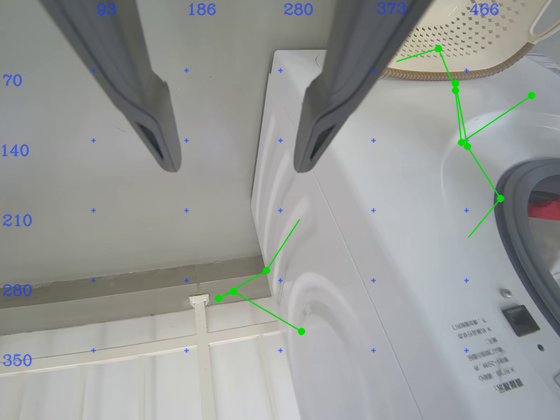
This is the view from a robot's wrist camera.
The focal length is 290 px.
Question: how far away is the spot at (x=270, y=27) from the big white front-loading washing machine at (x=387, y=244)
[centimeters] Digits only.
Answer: 37.6

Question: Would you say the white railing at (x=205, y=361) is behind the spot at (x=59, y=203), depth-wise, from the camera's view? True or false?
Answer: true

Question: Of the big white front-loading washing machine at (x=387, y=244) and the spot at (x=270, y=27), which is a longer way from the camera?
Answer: spot at (x=270, y=27)

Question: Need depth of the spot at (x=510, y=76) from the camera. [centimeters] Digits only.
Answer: 49.2

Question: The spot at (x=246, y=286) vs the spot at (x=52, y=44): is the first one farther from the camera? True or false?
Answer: true

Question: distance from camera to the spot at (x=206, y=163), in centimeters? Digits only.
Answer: 61.3

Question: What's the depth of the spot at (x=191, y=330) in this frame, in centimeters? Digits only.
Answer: 100.8

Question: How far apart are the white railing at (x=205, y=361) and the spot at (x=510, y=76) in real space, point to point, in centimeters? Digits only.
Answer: 98.5

